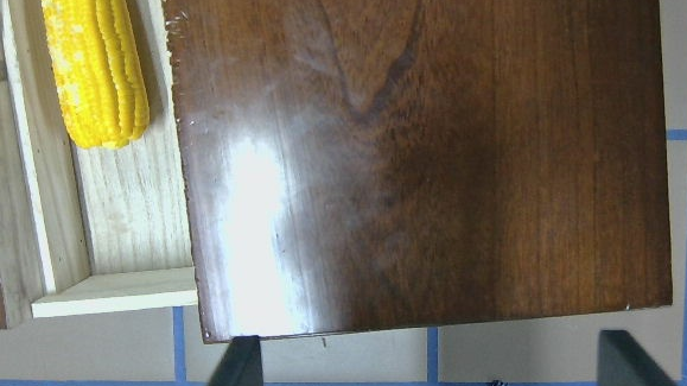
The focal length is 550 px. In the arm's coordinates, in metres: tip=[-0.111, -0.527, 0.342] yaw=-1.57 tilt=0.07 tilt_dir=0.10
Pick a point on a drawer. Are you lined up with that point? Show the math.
Drawer: at (96, 236)
Going straight down, the gripper lands at: (411, 255)
Gap right in the picture ≈ -0.218 m
Gap up in the picture ≈ -0.012 m, ignoring height (the point only appears above the landing spot because of the viewpoint)
Picture right, in the arm's axes = (cos(yaw), sin(yaw)) = (cos(-1.57), sin(-1.57)) = (0.001, -1.000)
Picture up, in the arm's axes = (-sin(yaw), cos(yaw)) = (1.000, 0.001)
Move = gap right × picture right + gap up × picture up = -0.218 × (0.001, -1.000) + (-0.012) × (1.000, 0.001) = (-0.012, 0.218) m
New position = tip + move = (-0.111, -0.527) + (-0.012, 0.218) = (-0.123, -0.309) m
Distance to move = √((-0.012)² + 0.218²) = 0.218 m
Lined up (within 0.02 m)? 0.218 ≥ 0.02, so no
